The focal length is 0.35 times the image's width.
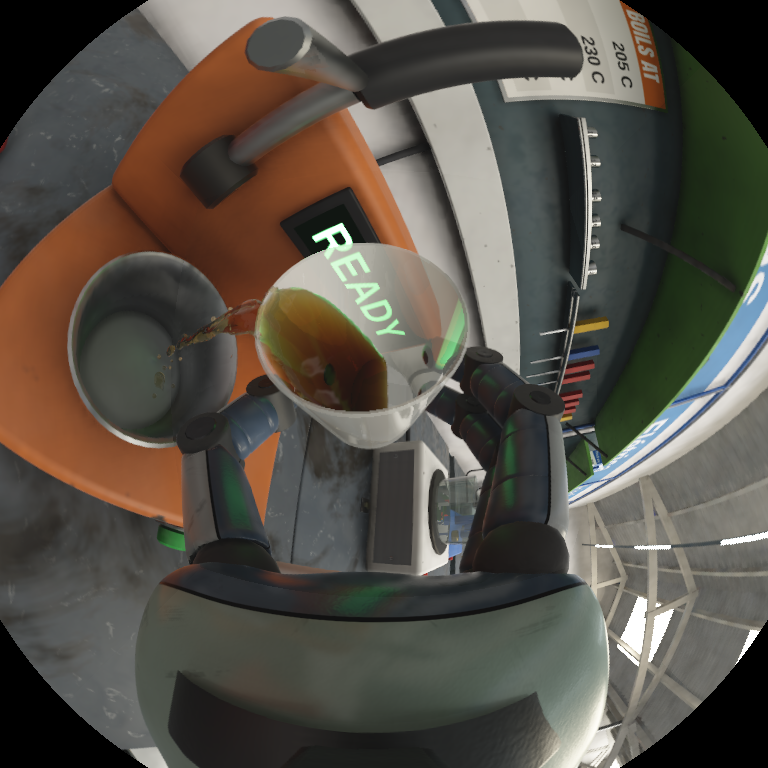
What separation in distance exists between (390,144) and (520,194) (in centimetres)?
21.2

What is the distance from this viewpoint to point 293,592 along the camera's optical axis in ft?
0.09

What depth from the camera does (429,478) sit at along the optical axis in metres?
0.47

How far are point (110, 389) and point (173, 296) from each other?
0.184ft

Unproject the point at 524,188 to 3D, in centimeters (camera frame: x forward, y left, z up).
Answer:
(30.4, -21.7, 30.2)

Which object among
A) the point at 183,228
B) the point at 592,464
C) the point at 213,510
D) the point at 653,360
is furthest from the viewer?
the point at 592,464

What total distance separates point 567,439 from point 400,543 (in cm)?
121.4

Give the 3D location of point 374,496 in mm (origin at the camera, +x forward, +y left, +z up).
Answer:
(446, 17, -196)

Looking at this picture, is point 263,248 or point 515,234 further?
point 515,234

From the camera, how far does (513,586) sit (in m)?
0.03

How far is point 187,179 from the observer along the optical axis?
2.48 inches

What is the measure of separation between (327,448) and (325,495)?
67mm

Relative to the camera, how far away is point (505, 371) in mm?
88

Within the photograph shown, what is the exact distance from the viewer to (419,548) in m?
0.37

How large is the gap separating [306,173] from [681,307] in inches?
27.75

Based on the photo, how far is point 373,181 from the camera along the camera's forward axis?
0.10 meters

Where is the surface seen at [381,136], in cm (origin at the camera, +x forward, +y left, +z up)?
(27.3, 0.4, 35.3)

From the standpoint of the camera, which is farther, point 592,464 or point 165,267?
point 592,464

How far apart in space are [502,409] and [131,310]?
0.583 feet

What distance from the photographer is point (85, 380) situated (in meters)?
0.07

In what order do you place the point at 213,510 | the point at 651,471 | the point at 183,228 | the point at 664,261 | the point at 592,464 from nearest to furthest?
1. the point at 213,510
2. the point at 183,228
3. the point at 664,261
4. the point at 592,464
5. the point at 651,471

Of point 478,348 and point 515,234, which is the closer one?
point 478,348

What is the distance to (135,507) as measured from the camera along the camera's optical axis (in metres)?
0.09
